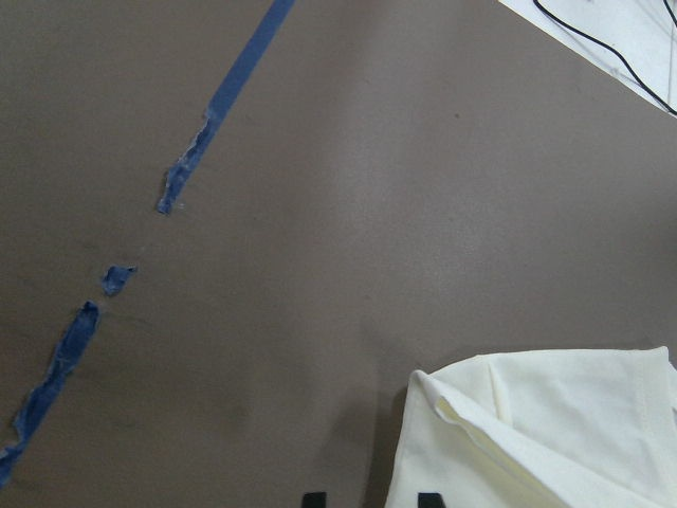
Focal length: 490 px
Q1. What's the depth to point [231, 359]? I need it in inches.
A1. 8.2 in.

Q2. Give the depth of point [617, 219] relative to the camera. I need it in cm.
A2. 32.2 cm.

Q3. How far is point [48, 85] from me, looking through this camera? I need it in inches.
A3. 8.6 in.

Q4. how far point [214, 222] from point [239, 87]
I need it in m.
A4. 0.076 m.

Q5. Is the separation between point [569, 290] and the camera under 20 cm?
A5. No.

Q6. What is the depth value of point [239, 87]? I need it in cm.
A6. 25.2 cm.

